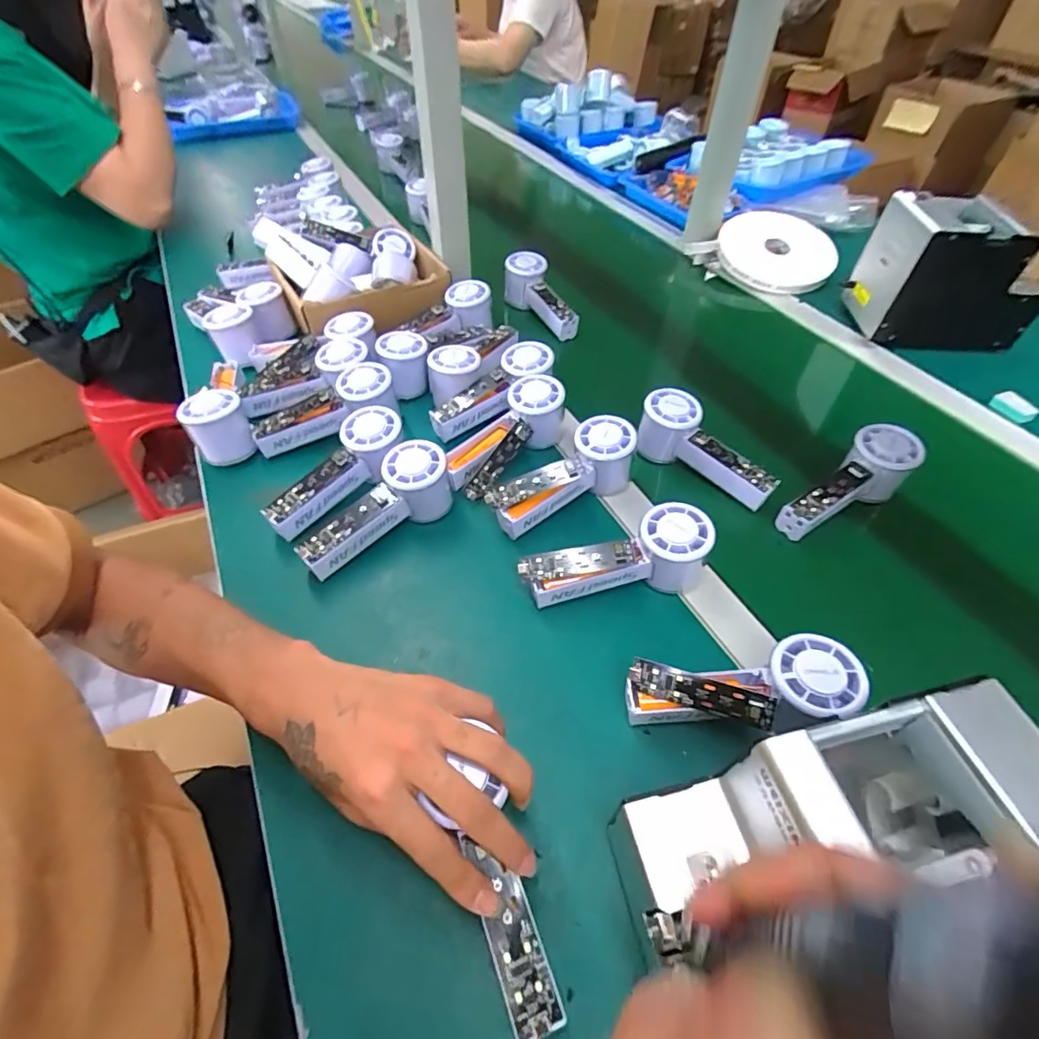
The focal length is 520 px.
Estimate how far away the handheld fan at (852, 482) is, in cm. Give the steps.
Edge pixels: (906, 429), (794, 542)
Real size ≈ 14.9 cm
Size in the image = √((906 − 794)² + (542 − 429)²) = 159 px
Depth = focal length × real size / size in the image = 520 × 14.9 / 159 = 48.7 cm
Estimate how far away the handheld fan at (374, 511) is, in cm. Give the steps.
Edge pixels: (295, 548), (447, 467)
Real size ≈ 15.3 cm
Size in the image = √((447 − 295)² + (548 − 467)²) = 172 px
Depth = focal length × real size / size in the image = 520 × 15.3 / 172 = 46.3 cm
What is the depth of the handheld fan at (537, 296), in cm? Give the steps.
Edge pixels: (510, 253), (561, 342)
Real size ≈ 14.0 cm
Size in the image = √((561 − 510)² + (342 − 253)²) = 103 px
Depth = focal length × real size / size in the image = 520 × 14.0 / 103 = 70.7 cm
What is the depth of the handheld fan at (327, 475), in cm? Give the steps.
Edge pixels: (395, 412), (281, 538)
Real size ≈ 16.1 cm
Size in the image = √((395 − 281)² + (538 − 412)²) = 170 px
Depth = focal length × real size / size in the image = 520 × 16.1 / 170 = 49.2 cm
